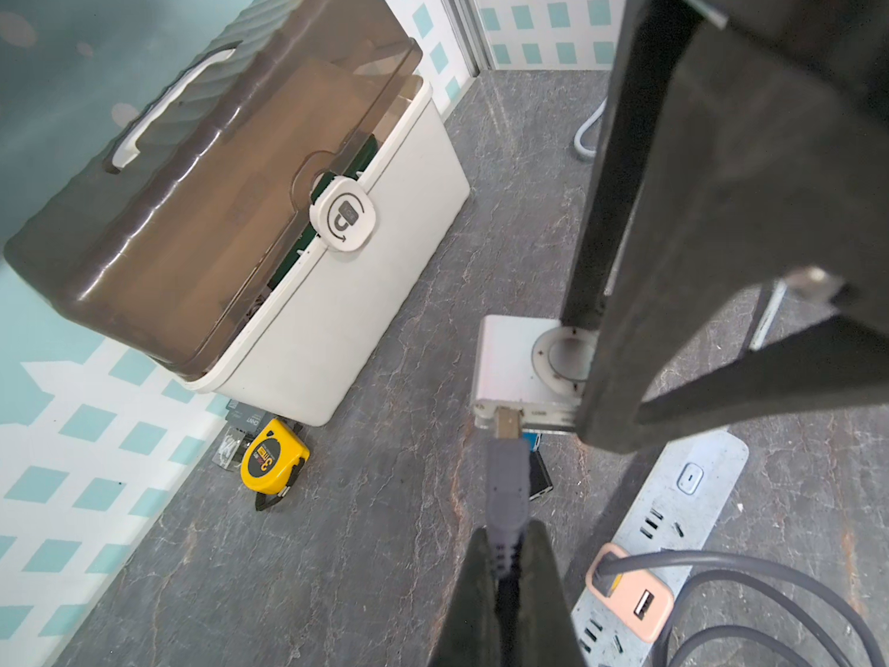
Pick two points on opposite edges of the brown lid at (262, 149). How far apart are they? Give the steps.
Physical span ≈ 30.7 cm
Edges: (86, 326), (394, 18)
Apparent span = √((394 - 86)² + (326 - 18)²) = 436 px
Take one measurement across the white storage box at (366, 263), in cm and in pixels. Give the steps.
Physical span ≈ 30.3 cm
Edges: (254, 405), (454, 153)
Apparent span = √((454 - 254)² + (405 - 153)²) = 322 px
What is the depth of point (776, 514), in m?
0.255
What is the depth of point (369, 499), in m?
0.351
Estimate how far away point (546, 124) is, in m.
0.510
